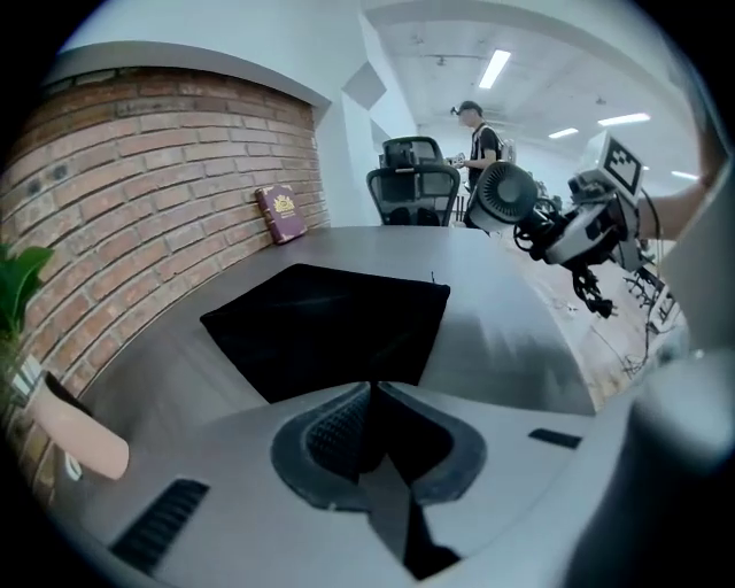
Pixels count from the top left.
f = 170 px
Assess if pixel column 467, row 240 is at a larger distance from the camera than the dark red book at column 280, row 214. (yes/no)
No
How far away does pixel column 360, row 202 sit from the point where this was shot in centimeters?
94.4 cm
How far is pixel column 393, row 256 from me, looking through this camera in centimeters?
40.2 cm
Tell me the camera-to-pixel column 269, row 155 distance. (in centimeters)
53.0 cm
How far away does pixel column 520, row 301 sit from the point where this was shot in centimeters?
22.6 cm
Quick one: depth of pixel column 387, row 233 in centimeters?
59.1 cm
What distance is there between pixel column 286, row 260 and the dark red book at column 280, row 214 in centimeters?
27.3 cm
